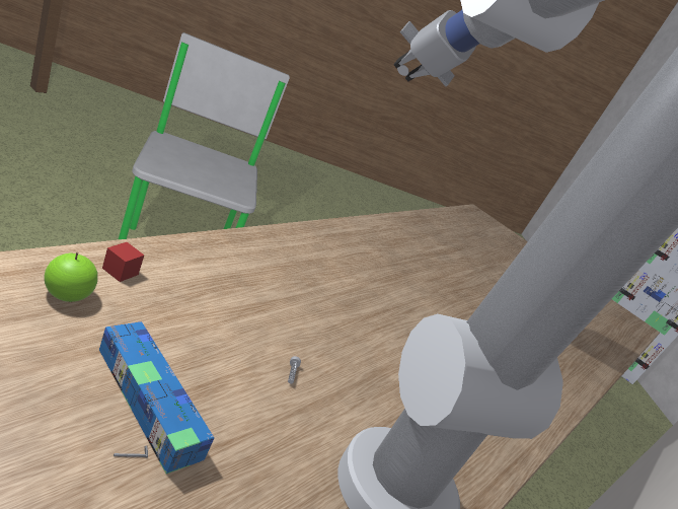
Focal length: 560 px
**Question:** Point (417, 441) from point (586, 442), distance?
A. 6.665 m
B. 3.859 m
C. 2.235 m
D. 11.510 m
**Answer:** C

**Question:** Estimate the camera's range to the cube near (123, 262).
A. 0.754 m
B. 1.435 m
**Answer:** A

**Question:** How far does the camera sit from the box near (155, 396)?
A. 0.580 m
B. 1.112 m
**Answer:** A

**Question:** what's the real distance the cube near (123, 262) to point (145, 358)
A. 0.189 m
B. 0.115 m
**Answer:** A

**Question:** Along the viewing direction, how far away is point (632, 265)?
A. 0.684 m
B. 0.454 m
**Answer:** B

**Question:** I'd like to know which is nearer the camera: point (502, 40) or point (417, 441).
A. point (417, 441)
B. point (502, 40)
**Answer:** A

